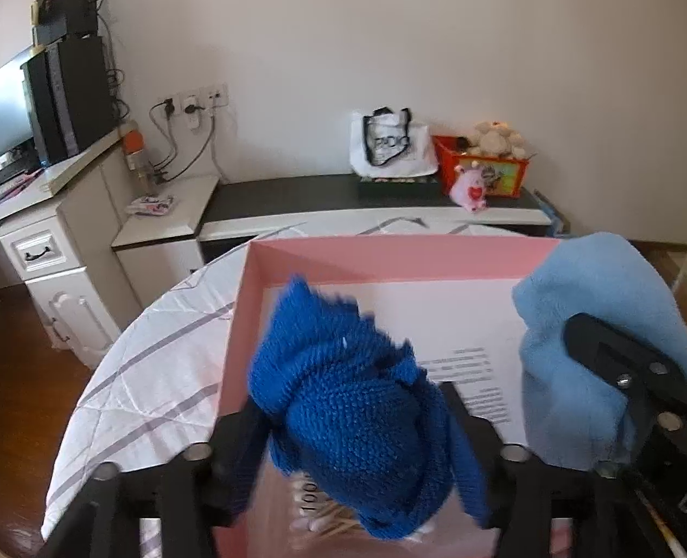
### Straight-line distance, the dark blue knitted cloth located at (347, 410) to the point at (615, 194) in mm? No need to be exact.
2082

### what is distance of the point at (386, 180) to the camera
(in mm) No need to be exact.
1162

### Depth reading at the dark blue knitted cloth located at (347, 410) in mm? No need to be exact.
84

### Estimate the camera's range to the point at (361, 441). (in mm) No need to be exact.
82

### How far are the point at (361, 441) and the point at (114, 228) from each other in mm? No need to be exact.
1156

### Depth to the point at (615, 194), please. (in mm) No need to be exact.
1408

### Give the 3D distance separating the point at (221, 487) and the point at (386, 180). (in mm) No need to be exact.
1182

